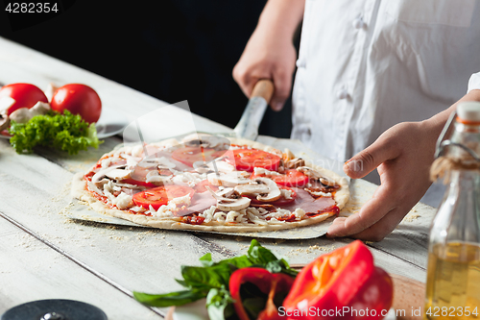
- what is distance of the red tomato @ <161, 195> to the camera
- 0.840 m
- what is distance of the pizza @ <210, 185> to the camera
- 0.865 m
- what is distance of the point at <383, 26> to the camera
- 0.985 m
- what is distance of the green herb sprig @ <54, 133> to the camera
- 0.981 m
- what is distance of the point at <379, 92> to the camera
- 1.015 m
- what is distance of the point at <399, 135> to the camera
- 0.743 m
